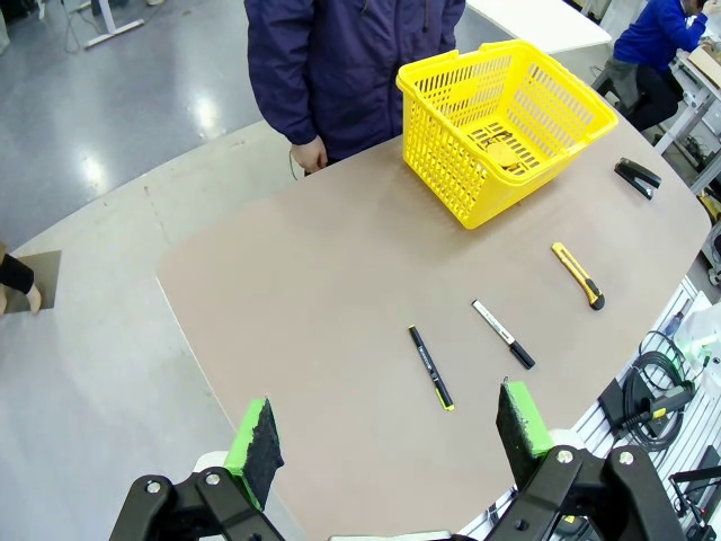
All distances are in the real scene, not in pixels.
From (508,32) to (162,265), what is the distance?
118.8cm

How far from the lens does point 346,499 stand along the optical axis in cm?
47.8

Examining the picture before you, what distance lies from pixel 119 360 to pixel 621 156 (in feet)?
5.756

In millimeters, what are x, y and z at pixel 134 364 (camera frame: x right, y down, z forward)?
(-841, 338, 1344)

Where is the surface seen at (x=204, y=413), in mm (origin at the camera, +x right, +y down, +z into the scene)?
(-545, 488, 1311)

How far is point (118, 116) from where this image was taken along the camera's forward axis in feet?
6.184

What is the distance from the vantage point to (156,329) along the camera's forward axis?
4.640ft

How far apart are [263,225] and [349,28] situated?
39.7 centimetres

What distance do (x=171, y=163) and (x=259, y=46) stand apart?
1.306m

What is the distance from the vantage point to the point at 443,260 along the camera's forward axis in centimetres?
64.7

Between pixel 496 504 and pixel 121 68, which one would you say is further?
pixel 121 68

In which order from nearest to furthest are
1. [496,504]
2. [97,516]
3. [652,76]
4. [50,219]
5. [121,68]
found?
[496,504] → [97,516] → [50,219] → [652,76] → [121,68]

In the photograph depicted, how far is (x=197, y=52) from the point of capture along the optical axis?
7.165 feet

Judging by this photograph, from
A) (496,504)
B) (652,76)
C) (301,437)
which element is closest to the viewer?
(301,437)

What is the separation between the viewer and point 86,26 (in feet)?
7.560

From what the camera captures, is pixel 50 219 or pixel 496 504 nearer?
pixel 496 504

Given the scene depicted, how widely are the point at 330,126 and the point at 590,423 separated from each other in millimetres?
845

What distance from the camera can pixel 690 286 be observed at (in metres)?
0.877

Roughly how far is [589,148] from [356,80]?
22.16 inches

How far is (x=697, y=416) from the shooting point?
2.344ft

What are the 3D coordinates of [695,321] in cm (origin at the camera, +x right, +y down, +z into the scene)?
(87.1, 12.3, 79.2)

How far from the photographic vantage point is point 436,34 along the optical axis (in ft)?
2.554

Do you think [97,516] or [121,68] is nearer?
[97,516]
